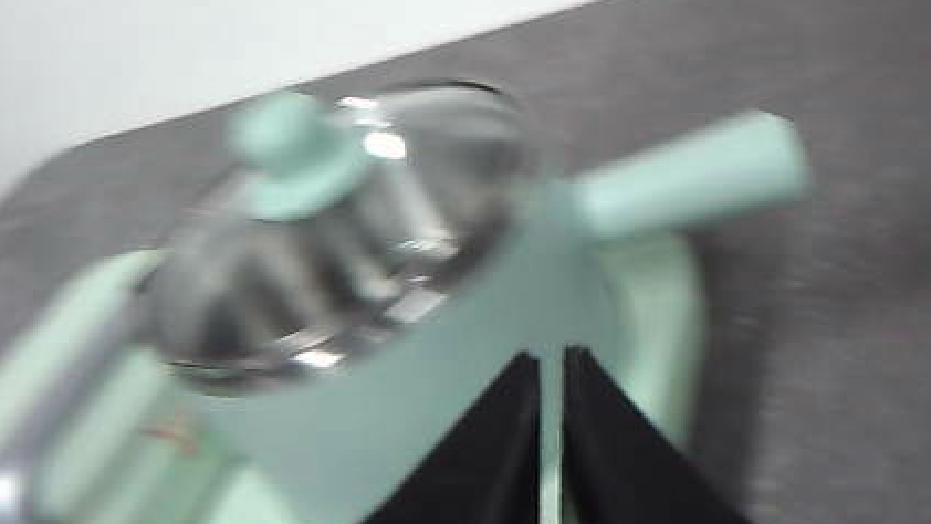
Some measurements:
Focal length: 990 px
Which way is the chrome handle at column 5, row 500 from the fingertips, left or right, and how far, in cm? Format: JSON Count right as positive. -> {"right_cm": -18.5}
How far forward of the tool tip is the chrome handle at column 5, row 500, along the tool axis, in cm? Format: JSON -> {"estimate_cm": 17.1}
